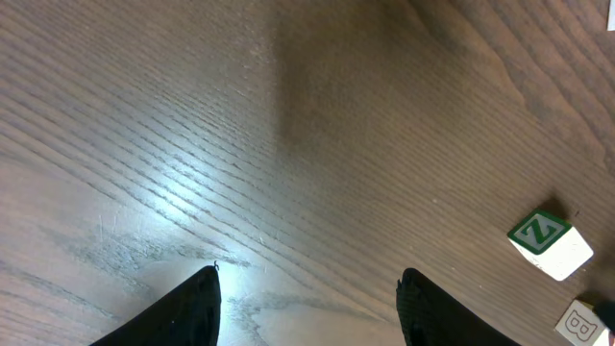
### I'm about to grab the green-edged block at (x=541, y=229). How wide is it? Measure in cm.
2.9 centimeters

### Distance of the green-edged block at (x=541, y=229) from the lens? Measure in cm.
21.2 centimeters

